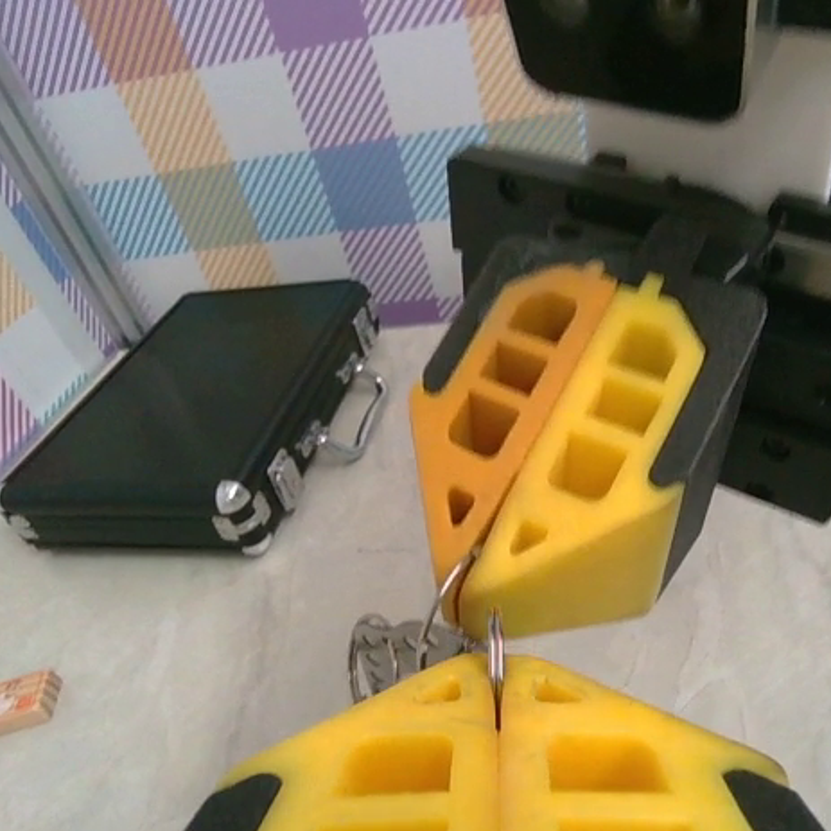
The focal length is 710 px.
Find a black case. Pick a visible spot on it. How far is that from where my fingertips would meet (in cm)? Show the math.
Where the fingertips would meet: at (498, 699), depth ≈ 9.3 cm
Black case: at (189, 447), depth ≈ 50.4 cm
Ahead = object depth - fingertip depth = 50.4 - 9.3 = 41.1 cm
Right of the fingertips ≈ -21.8 cm
Down from the fingertips ≈ -2.5 cm
Total distance = sqrt(ahead^2 + right^2 + down^2) = sqrt(41.1^2 + (-21.8)^2 + (-2.5)^2) = 46.6 cm
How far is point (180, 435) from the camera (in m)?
0.52
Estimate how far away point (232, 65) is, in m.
0.66
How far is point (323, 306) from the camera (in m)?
0.64
